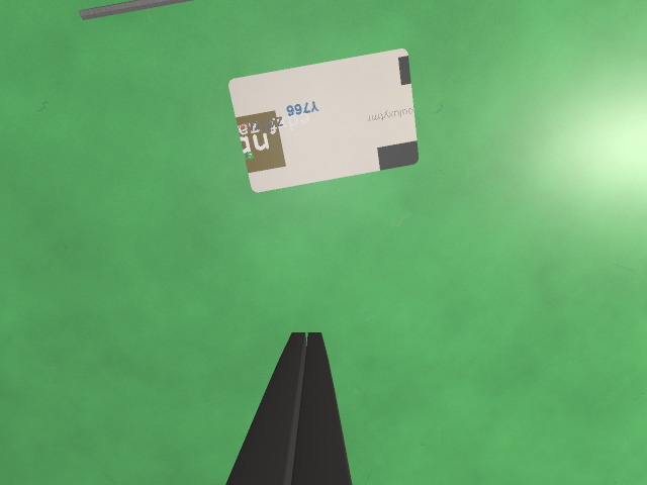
Judging by eye, the card at x=326, y=120 is 17.3 centimeters from the camera.
From the camera's viewpoint, the closer of the spot at x=133, y=194 and the spot at x=618, y=416 is the spot at x=133, y=194.
The distance between the lens and the spot at x=24, y=14 is 15.6 centimeters.
From the spot at x=24, y=14 to the spot at x=328, y=161 it is 14.8 centimeters.
As the crow flies, the card at x=326, y=120 to the spot at x=618, y=416 is 25.9 centimeters.
